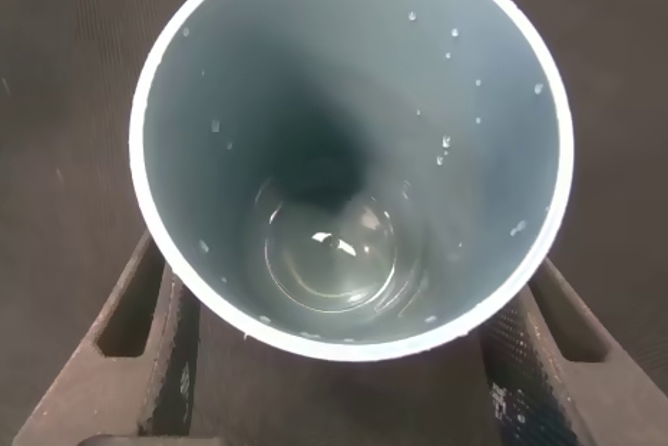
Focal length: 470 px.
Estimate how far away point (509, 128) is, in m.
0.096
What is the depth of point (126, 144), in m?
0.185
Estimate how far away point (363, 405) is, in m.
0.169
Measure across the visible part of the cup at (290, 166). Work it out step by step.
Actual size ≈ 7.4 cm
Endpoints: (131, 166), (572, 166)
Apparent size = 572 - 131 = 441 px
